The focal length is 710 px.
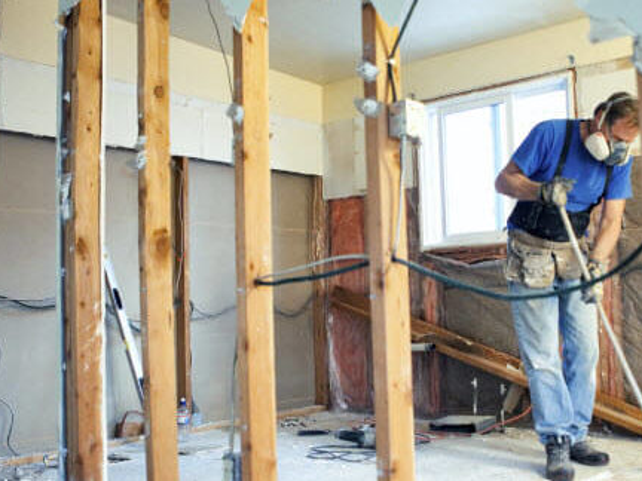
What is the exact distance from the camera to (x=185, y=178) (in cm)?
455

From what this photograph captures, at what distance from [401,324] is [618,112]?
122 centimetres

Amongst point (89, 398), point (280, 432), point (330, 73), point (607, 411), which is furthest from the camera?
point (330, 73)

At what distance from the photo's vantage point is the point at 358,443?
3605 millimetres

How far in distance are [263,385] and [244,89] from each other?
2.69ft

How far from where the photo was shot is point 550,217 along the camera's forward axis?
2731 millimetres

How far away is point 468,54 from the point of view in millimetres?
4522

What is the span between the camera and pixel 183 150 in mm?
4547

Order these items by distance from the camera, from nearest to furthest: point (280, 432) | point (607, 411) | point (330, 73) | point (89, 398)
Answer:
point (89, 398) → point (607, 411) → point (280, 432) → point (330, 73)

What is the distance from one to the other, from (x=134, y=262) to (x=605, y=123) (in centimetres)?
286

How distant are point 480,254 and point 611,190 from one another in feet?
5.21

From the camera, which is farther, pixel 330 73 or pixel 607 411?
pixel 330 73

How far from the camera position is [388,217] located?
1726 millimetres

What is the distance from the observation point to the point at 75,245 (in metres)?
2.32

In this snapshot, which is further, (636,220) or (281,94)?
(281,94)

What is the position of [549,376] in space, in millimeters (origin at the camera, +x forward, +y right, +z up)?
(2716, 898, -537)

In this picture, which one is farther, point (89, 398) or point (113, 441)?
point (113, 441)

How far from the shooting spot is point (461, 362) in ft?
14.5

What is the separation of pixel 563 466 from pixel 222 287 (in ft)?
8.94

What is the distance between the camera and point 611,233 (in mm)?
2754

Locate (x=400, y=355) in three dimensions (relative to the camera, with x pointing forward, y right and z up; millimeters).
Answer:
(1719, 195, -281)

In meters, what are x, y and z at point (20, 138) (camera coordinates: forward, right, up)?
(3.91, -1.56, 0.53)

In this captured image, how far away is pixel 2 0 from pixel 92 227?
215 centimetres
